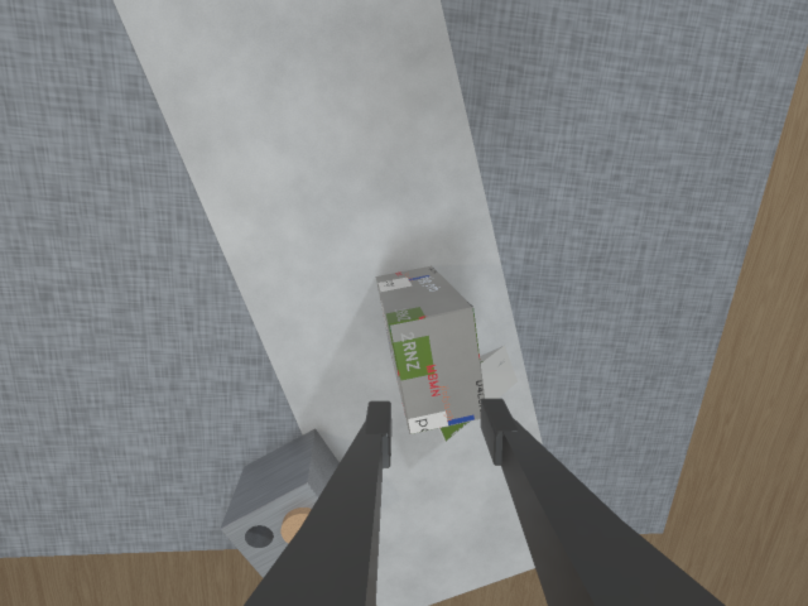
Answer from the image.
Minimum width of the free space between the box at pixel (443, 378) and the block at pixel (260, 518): 10 centimetres
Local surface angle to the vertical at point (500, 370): 65°
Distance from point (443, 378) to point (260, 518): 19 centimetres
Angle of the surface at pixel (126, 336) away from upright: 90°
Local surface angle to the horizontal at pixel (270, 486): 90°
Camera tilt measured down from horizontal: 73°
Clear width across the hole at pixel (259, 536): 2 centimetres
